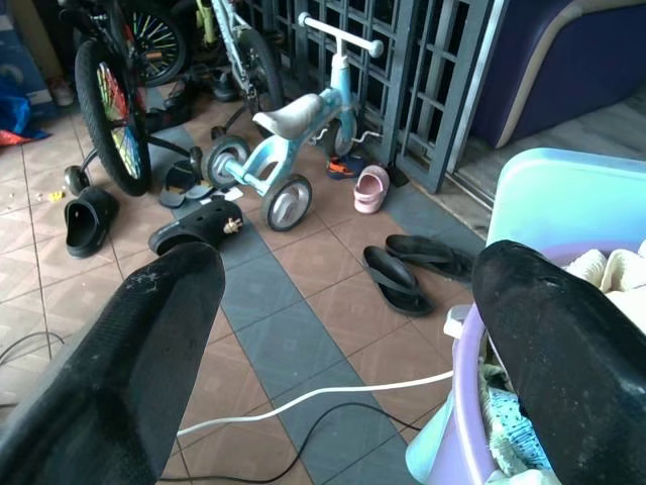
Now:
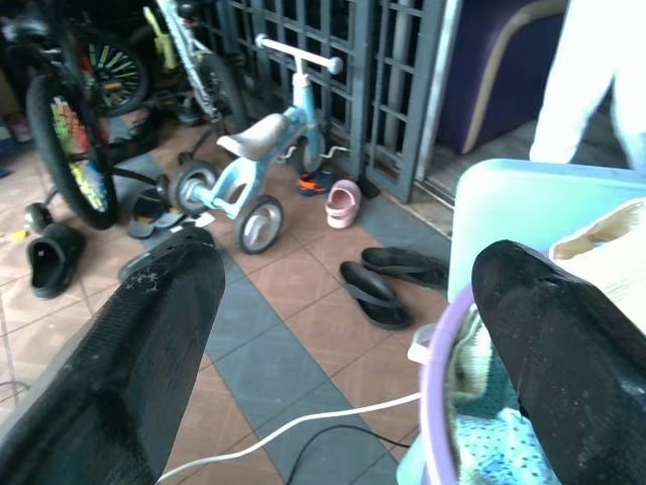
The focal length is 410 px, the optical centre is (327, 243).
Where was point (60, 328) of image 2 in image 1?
[91, 287]
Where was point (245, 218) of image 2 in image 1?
[274, 196]
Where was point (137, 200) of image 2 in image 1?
[170, 170]
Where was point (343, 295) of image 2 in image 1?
[365, 279]
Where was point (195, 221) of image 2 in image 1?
[224, 195]
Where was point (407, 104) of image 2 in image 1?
[445, 93]
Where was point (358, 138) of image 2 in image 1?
[392, 125]
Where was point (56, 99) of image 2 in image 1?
[100, 65]
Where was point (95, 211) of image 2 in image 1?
[130, 178]
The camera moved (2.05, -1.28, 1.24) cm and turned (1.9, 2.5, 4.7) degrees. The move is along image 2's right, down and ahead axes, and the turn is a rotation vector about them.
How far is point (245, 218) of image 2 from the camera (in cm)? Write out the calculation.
Match in image 1: (274, 196)
Lens distortion: small
With the camera's turn undone = (274, 196) rotated by (-1.9, -2.5, -4.7) degrees = (253, 215)
Shift in x = 253 - 245 = 8 px, too small to triangulate
Depth ≈ 107.2 cm
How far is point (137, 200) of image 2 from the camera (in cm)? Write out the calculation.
Match in image 1: (170, 170)
Lens distortion: small
With the camera's turn undone = (170, 170) rotated by (-1.9, -2.5, -4.7) degrees = (145, 197)
Shift in x = 145 - 137 = 8 px, too small to triangulate
Depth ≈ 127.5 cm
